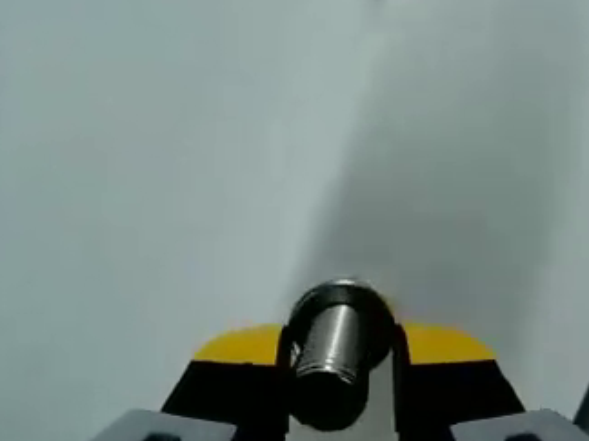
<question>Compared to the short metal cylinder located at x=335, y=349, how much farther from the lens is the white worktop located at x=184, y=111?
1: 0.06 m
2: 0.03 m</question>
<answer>1</answer>
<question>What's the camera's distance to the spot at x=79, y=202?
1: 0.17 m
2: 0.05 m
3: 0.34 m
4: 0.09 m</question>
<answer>1</answer>
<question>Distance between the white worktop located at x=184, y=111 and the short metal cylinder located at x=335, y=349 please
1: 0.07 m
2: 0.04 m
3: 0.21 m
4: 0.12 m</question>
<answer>4</answer>
